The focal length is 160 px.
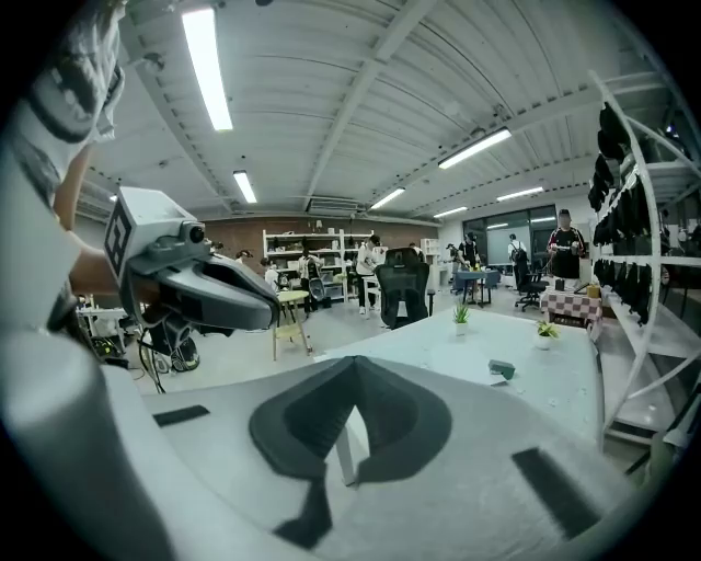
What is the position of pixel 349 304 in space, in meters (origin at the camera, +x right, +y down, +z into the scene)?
(-0.075, 0.744, 4.411)

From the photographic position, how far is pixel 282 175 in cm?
303.3

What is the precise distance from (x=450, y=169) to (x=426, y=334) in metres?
3.98

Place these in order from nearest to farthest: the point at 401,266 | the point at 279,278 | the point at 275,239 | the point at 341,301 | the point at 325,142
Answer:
1. the point at 401,266
2. the point at 325,142
3. the point at 279,278
4. the point at 275,239
5. the point at 341,301

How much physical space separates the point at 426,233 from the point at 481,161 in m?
3.66

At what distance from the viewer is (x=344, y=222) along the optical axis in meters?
5.15

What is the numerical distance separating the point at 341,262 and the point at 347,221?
4.835ft

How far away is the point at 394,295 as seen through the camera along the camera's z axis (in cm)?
167.0

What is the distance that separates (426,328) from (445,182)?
14.589 feet

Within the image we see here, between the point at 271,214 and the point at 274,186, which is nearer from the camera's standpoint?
the point at 274,186

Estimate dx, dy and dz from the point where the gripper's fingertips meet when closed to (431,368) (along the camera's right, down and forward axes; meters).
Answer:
(0.203, 0.178, 0.252)

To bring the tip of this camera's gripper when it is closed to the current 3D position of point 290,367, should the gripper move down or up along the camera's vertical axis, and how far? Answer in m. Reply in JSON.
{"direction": "down", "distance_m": 0.959}

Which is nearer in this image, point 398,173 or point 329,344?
point 329,344

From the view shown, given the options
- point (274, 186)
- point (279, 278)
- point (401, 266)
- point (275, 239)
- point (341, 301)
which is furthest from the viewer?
point (341, 301)

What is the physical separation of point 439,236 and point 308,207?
508.2 centimetres

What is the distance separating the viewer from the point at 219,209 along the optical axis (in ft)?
13.10

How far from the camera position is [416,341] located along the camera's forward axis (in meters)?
0.52

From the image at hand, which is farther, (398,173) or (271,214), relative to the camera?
(271,214)

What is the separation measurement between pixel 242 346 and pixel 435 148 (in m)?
4.50

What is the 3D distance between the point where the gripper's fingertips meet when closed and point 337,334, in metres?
2.54

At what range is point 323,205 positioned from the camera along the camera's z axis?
4283mm

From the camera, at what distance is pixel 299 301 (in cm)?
412.0

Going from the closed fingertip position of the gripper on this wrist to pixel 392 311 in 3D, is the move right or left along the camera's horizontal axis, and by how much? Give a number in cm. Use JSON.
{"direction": "right", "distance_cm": 42.4}

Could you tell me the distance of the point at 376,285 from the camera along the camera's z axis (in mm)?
3225

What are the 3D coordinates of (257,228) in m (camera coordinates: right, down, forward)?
(-2.826, -1.439, 4.411)

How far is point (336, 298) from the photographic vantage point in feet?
14.97

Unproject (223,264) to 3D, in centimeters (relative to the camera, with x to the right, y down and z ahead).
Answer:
(-13.2, -1.2, 14.3)
